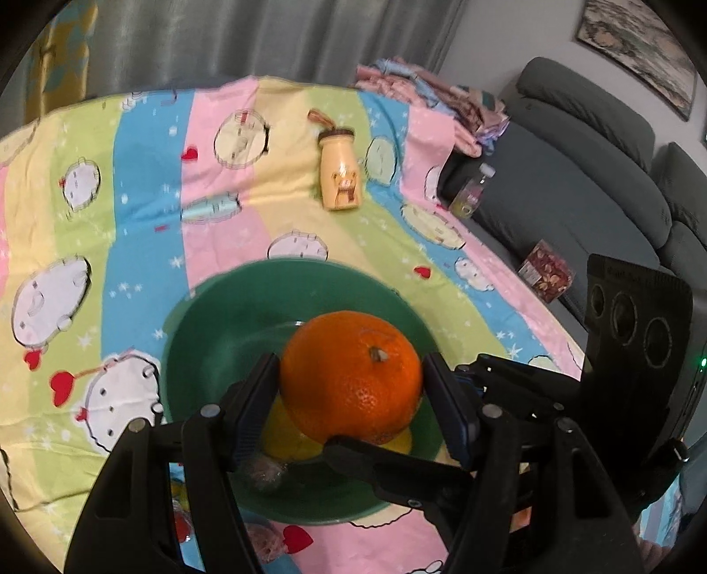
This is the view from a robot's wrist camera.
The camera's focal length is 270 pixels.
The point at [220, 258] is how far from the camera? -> 12 in
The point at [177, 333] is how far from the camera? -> 6 in
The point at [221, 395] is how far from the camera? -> 8 in
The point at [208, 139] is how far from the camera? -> 13 in
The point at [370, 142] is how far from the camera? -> 19 in
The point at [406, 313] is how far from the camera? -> 9 in
